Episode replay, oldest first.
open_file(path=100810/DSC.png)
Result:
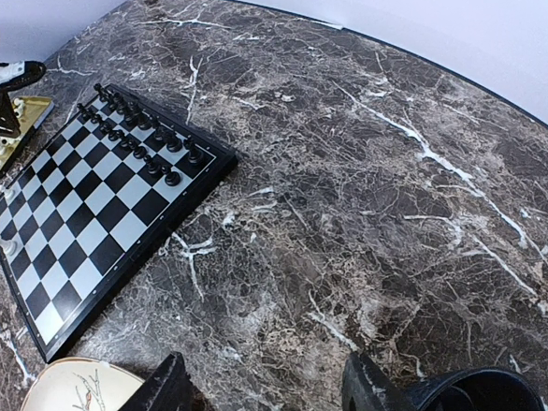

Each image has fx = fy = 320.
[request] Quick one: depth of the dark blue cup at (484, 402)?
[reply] 15.9 cm
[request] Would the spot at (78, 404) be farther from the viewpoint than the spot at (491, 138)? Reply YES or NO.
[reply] NO
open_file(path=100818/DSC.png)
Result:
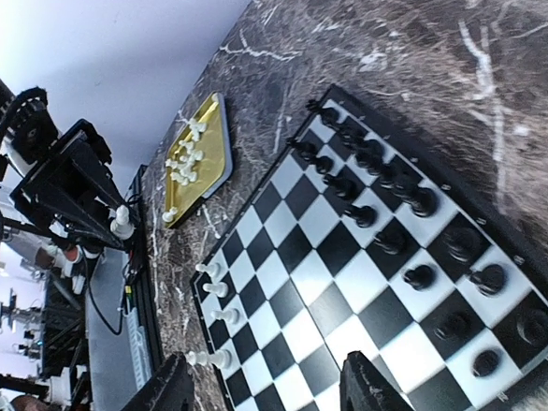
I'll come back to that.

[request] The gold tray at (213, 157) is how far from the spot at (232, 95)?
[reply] 10.4 cm
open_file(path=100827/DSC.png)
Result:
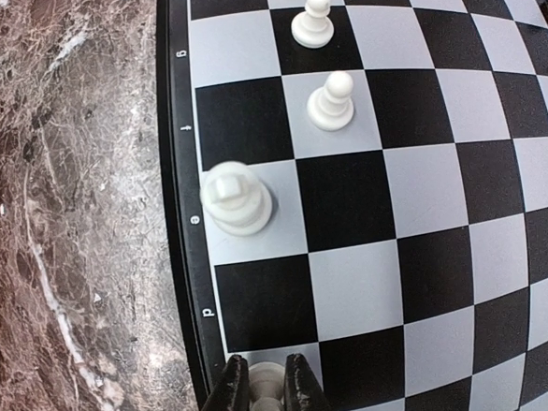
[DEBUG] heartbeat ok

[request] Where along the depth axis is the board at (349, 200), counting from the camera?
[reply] 10.6 cm
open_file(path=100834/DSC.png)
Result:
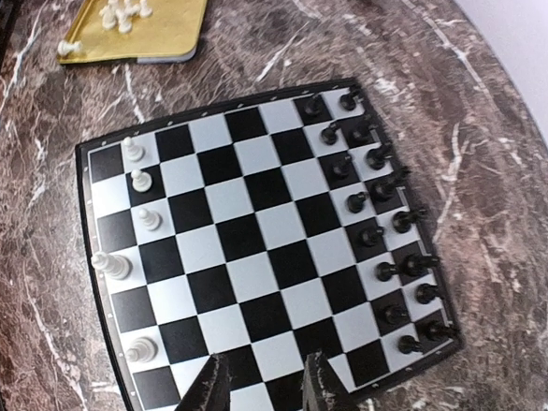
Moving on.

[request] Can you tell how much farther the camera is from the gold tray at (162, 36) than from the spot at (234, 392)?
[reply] 10.9 cm
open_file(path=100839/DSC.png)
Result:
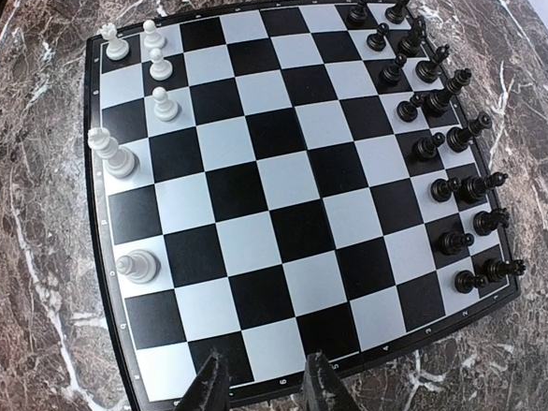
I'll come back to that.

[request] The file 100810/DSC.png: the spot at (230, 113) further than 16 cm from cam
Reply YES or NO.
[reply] YES
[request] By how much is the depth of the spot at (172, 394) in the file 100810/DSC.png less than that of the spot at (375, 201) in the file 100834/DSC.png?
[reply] 18.7 cm
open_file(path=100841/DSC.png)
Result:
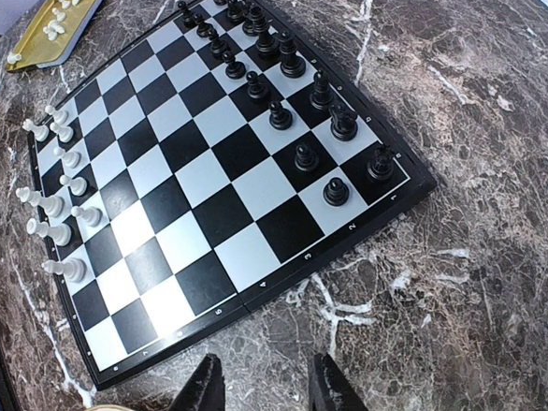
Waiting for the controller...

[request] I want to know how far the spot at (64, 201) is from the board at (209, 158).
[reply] 14.3 cm
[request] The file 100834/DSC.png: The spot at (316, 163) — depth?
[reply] 26.8 cm
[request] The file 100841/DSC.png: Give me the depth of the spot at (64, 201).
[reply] 23.9 cm
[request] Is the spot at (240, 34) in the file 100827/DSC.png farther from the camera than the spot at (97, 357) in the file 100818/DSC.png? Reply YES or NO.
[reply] NO
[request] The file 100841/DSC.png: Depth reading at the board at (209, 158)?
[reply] 21.8 cm
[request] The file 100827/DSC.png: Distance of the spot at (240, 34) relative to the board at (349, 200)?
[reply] 7.4 cm
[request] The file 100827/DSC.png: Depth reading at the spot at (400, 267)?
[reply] 10.5 cm
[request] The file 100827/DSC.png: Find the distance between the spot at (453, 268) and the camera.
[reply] 10.5 cm
